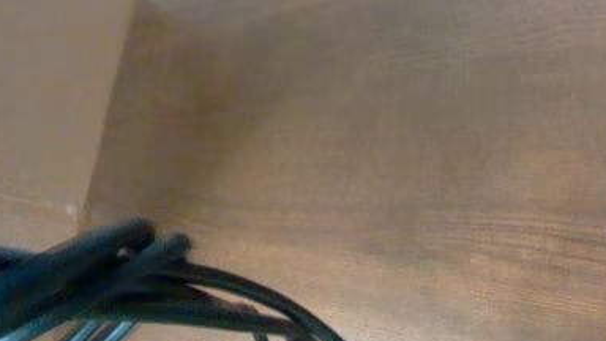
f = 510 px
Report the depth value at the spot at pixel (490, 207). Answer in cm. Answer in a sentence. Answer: Measured from the camera, the spot at pixel (490, 207) is 37.3 cm away.
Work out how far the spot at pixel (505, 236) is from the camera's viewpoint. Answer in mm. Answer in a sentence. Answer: The spot at pixel (505, 236) lies at roughly 358 mm from the camera.
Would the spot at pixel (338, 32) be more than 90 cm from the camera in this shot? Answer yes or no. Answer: No
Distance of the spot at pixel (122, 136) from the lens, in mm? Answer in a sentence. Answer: The distance from the camera to the spot at pixel (122, 136) is 901 mm.
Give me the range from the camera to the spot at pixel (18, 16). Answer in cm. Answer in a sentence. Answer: From the viewpoint of this photo, the spot at pixel (18, 16) is 88.9 cm away.
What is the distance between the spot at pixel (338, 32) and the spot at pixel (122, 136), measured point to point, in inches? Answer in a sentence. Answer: The 3D distance between the spot at pixel (338, 32) and the spot at pixel (122, 136) comes to 19.3 in.
